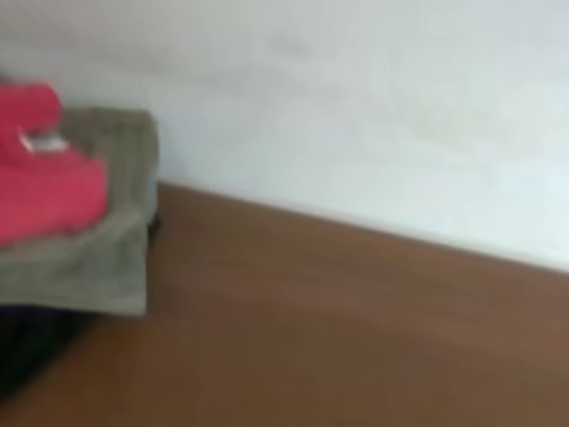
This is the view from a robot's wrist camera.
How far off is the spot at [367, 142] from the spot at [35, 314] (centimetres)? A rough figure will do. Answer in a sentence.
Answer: The estimated distance from the spot at [367, 142] to the spot at [35, 314] is 35cm.
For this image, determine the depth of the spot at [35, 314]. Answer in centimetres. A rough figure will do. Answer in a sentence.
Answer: The distance from the camera to the spot at [35, 314] is 50cm.
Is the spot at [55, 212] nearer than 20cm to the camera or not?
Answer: No.
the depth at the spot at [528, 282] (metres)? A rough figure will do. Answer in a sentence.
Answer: From the viewpoint of this photo, the spot at [528, 282] is 0.71m away.
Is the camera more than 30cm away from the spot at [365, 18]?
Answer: Yes.
